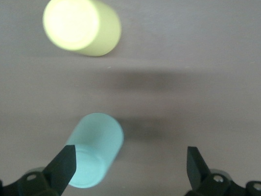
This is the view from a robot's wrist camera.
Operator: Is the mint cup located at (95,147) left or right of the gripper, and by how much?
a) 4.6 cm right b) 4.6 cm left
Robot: b) 4.6 cm left
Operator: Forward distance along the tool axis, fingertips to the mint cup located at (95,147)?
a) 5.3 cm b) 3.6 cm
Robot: a) 5.3 cm
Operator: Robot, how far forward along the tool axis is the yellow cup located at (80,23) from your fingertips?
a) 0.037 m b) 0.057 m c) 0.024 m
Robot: a) 0.037 m
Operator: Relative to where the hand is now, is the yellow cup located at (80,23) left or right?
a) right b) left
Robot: b) left
